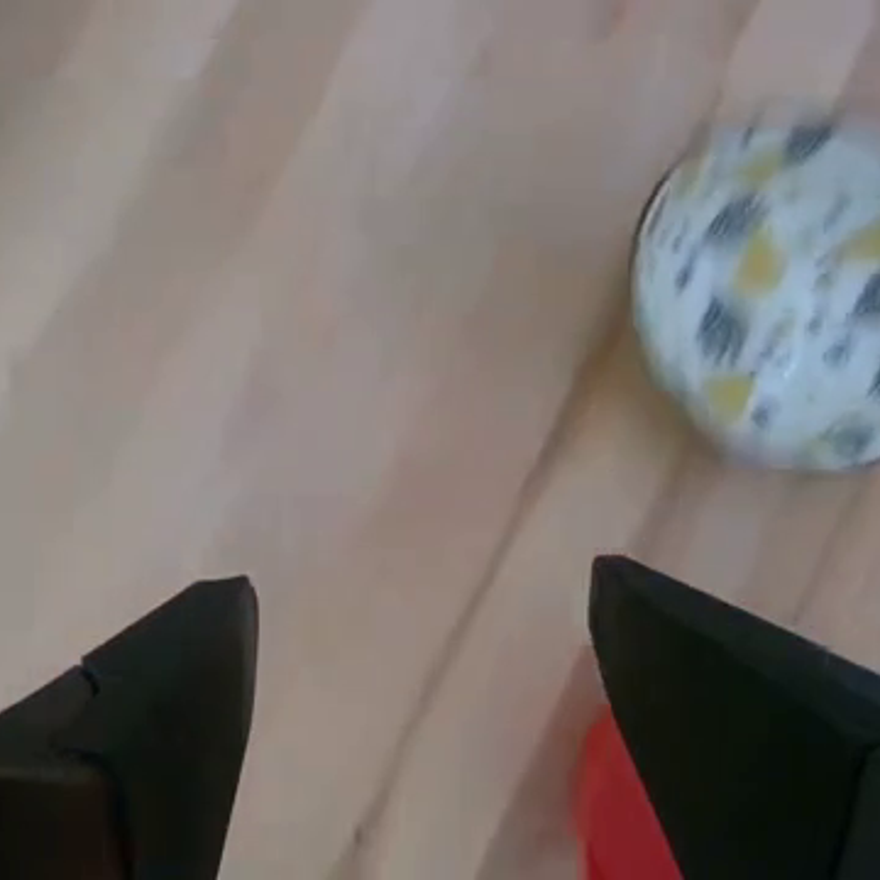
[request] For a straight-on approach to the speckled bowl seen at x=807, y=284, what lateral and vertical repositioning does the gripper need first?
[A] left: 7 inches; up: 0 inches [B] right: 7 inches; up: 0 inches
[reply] [B] right: 7 inches; up: 0 inches
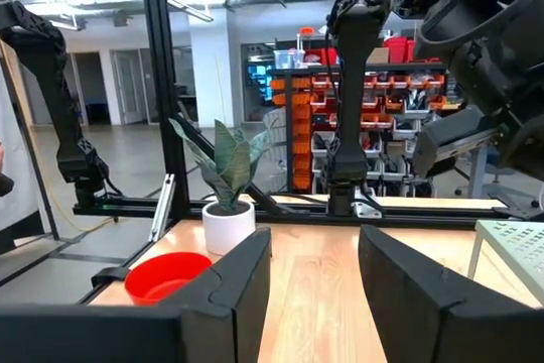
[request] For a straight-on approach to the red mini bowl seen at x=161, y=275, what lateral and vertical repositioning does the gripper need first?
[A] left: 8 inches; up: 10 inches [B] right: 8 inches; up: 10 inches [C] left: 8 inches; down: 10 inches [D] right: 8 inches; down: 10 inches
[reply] [C] left: 8 inches; down: 10 inches
